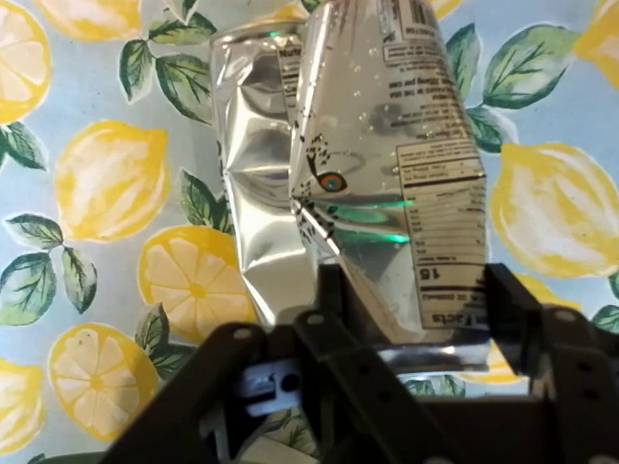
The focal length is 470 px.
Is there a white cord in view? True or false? false
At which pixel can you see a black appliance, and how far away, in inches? I can't find the black appliance in this picture.
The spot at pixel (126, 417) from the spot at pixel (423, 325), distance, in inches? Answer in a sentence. The direct distance between the spot at pixel (126, 417) and the spot at pixel (423, 325) works out to 9.8 inches.
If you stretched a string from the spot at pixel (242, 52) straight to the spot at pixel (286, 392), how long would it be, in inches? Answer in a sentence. From the spot at pixel (242, 52) to the spot at pixel (286, 392) it is 6.2 inches.
